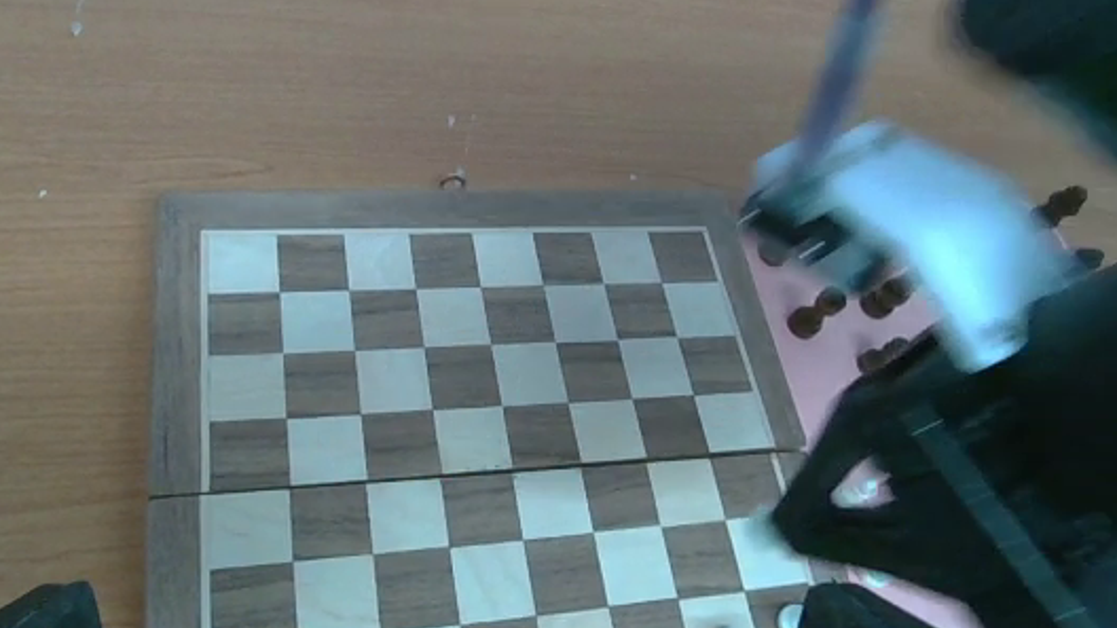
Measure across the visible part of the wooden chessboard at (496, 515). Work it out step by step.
Actual size ≈ 24.9 cm
Edges: (151, 517), (752, 515)
Apparent size = √((752 - 151)² + (517 - 515)²) = 601 px
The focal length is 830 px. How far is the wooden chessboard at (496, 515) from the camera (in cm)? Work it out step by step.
Depth = focal length × actual size / apparent size = 830 × 24.9 / 601 = 34.4 cm
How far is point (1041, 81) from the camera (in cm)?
12.5
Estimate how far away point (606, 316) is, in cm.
39.1
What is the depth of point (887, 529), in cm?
22.9
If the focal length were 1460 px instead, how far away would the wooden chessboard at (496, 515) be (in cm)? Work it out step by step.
Depth = focal length × actual size / apparent size = 1460 × 24.9 / 601 = 60.5 cm
